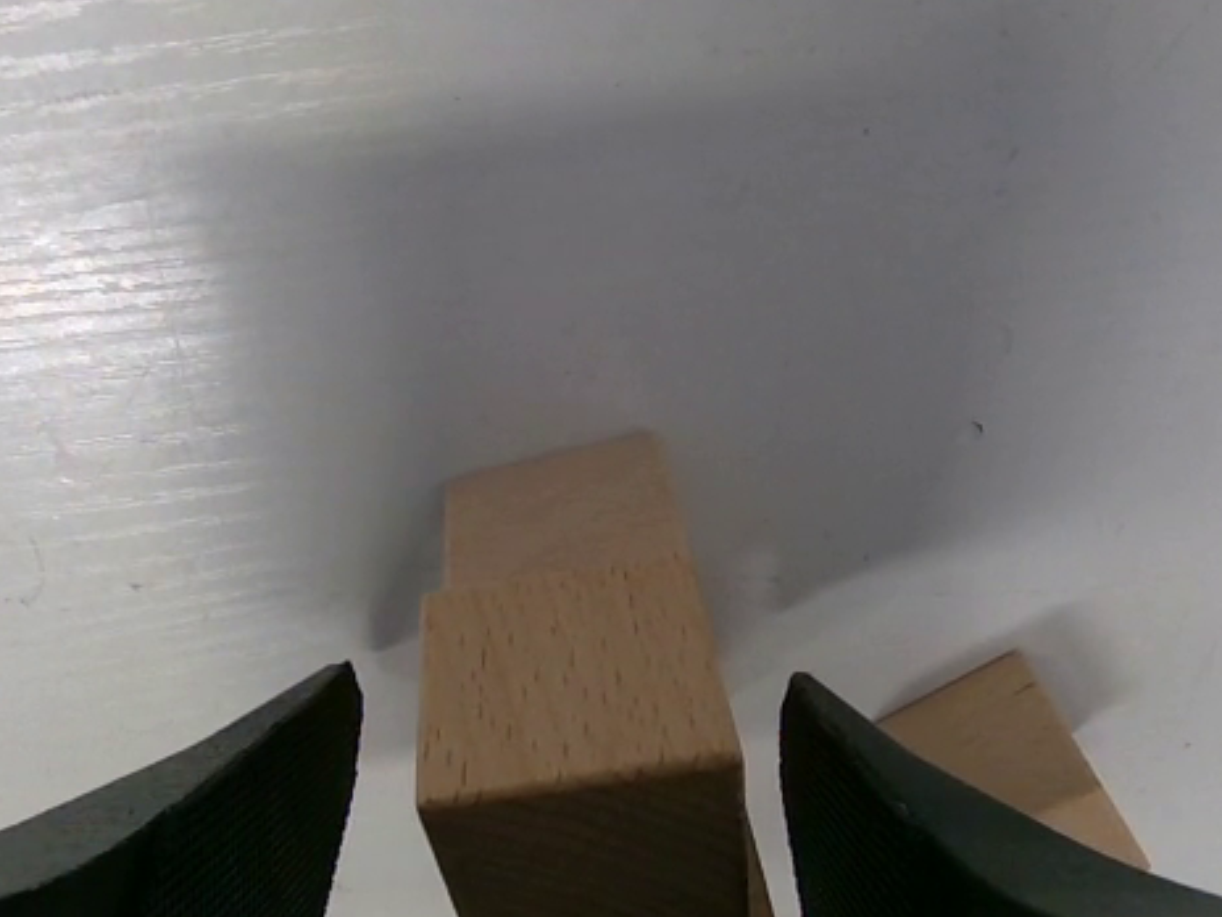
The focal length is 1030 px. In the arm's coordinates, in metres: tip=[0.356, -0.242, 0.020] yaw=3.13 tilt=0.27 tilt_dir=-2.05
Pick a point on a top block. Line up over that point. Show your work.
Top block: pixel (570, 773)
Spot straight below the gripper: (563, 679)
Gap right in the image ~ -0.002 m
Gap up in the image ~ 0.034 m, after correcting for the viewing angle (in raw pixels, the point is below the landing spot)
Image right, in the arm's axes = (cos(yaw), sin(yaw)) = (cos(3.13), sin(3.13)) = (-1.000, 0.012)
Image up, in the arm's axes = (-sin(yaw), cos(yaw)) = (-0.012, -1.000)
Move = gap right * image right + gap up * image up = -0.002 * (-1.000, 0.012) + 0.034 * (-0.012, -1.000) = (0.002, -0.034) m
Target = tip + move = (0.356, -0.242) + (0.002, -0.034) = (0.358, -0.276) m
Distance to move = sqrt(0.002**2 + (-0.034)**2) = 0.034 m
Lined up already (within 0.02 m)? 0.034 >= 0.02, so no
